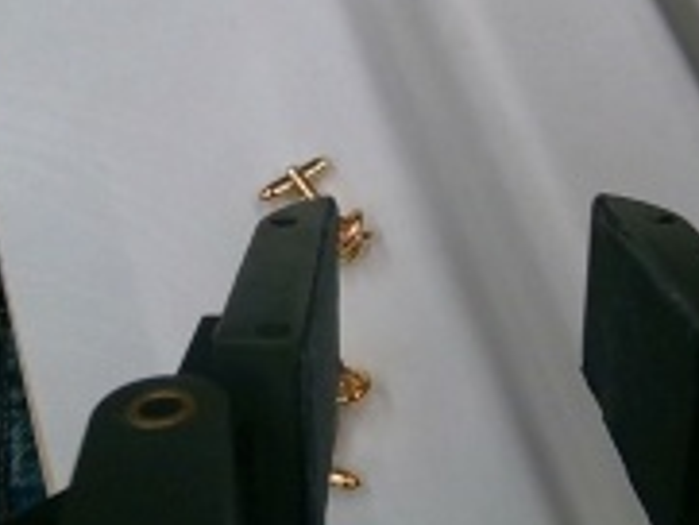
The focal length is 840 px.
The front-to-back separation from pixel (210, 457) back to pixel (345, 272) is 12.5 centimetres.
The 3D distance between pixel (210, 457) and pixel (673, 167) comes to 15.8 centimetres.
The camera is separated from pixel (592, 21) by 20.0 centimetres.
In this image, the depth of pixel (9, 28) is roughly 20.6 centimetres.
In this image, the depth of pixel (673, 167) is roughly 19.1 centimetres.
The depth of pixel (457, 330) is 18.5 centimetres.
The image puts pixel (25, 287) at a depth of 19.2 centimetres.
